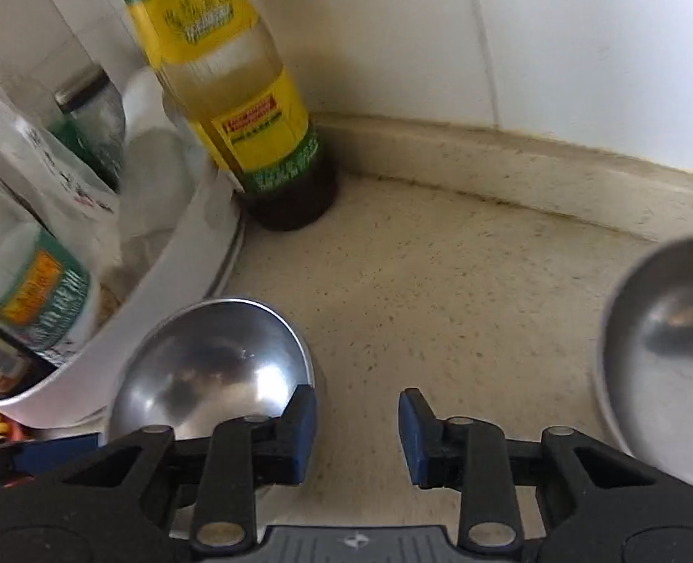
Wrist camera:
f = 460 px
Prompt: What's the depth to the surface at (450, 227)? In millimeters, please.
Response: I'd say 270 mm.

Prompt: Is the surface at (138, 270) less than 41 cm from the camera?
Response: yes

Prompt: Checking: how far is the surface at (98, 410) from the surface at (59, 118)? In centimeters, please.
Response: Best guess: 26.8 cm.

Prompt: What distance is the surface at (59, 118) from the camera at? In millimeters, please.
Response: Approximately 348 mm.

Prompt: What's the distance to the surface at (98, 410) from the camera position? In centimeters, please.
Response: Looks like 27.0 cm.

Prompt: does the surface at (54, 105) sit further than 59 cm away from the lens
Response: no

